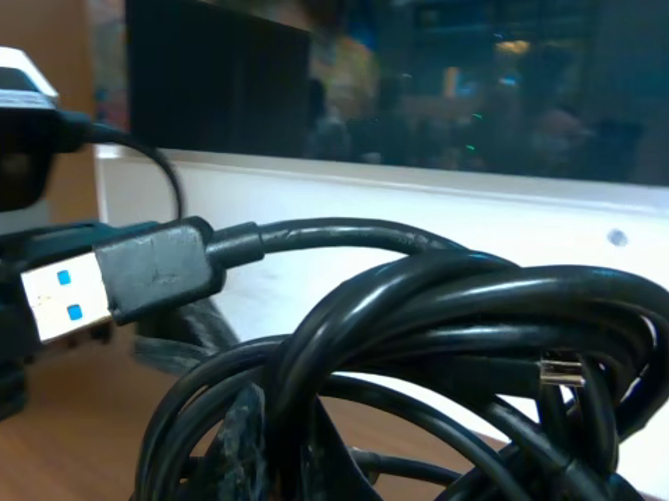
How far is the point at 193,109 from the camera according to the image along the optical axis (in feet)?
3.515

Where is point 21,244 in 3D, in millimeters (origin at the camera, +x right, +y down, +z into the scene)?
(-119, -2, 160)

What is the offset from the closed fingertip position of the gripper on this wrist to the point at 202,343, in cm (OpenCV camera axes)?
(-4.3, 0.3, 8.5)

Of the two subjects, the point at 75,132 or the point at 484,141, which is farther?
the point at 484,141

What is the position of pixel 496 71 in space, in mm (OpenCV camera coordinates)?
(248, -277, 726)

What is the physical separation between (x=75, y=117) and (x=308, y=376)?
128 mm

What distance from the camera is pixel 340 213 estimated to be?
76.7 cm

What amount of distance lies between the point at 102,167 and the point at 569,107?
0.995 metres

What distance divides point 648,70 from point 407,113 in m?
0.335

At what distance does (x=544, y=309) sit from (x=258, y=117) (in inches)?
38.22

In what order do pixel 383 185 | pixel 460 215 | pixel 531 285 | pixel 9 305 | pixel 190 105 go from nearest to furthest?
pixel 531 285 → pixel 9 305 → pixel 460 215 → pixel 383 185 → pixel 190 105

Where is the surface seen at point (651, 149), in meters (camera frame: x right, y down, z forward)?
(0.410, -0.132, 0.631)

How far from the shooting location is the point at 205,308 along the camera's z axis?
0.181 metres

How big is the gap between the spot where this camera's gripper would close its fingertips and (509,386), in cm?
5.0

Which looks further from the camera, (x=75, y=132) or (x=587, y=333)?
(x=75, y=132)

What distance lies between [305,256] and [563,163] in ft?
1.398

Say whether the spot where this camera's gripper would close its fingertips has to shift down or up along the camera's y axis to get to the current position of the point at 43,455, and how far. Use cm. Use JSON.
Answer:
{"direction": "down", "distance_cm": 25.6}

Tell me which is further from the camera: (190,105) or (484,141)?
(190,105)

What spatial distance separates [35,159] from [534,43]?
2.393 ft

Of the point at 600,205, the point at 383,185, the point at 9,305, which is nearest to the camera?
the point at 9,305

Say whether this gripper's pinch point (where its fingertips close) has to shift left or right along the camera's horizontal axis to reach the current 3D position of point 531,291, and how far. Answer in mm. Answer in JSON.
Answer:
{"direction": "right", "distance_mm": 47}

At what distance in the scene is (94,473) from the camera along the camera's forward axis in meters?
0.575

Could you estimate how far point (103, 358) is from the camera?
2.792ft

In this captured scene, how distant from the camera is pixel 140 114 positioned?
114.8 cm

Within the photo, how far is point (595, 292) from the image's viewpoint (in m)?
0.091

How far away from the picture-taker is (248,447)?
6.6cm

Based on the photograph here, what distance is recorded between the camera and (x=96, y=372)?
0.806m
